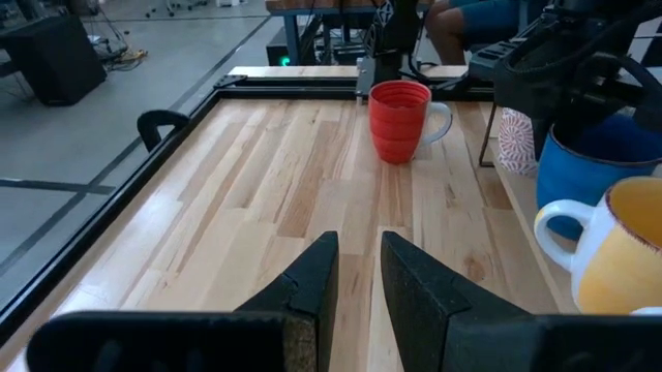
quick check: the red mug at (400,120) left or right of the tool tip
Options: right | left
Answer: right
How much more forward travel do the fingers need to be level with the red mug at (400,120)?
Options: 27.2 in | 14.3 in
Answer: 14.3 in
Distance, please: fingertips to the yellow-orange mug at (621,248).
Options: 8.1 in | 19.6 in | 12.6 in
Answer: 8.1 in
